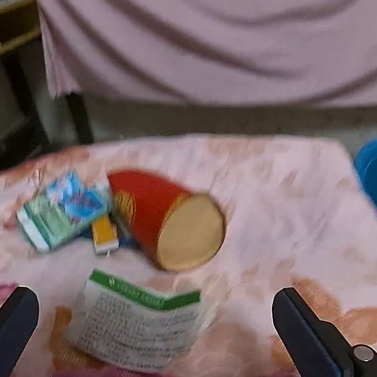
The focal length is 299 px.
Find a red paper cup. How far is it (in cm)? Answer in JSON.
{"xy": [164, 222], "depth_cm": 16.5}
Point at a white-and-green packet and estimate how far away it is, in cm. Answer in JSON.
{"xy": [140, 325], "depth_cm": 14.2}
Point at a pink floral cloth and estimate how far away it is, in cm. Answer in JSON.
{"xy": [277, 191], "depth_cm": 21.6}
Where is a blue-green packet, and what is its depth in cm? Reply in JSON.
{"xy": [63, 211], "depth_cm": 21.4}
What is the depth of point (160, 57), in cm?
86.1
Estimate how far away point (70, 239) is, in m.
0.22
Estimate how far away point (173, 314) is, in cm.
14.5
